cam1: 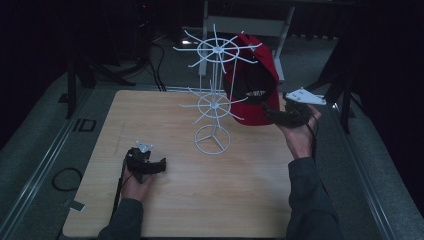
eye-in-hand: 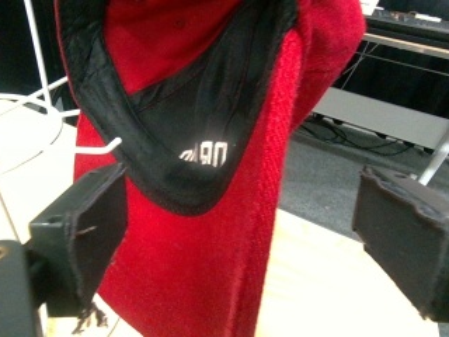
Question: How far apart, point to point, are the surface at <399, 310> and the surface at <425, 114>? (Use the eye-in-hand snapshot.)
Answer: 1.34 m

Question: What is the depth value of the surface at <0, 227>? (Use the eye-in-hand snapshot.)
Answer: 0.41 m

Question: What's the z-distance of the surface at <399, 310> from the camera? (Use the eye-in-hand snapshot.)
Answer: 0.36 m

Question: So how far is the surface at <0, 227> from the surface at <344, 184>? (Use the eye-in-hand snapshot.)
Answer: 1.46 m

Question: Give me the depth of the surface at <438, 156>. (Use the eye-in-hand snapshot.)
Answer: 1.43 m

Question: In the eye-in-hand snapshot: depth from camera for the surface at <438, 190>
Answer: 1.63 m

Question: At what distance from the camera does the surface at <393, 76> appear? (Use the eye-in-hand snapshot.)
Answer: 1.61 m

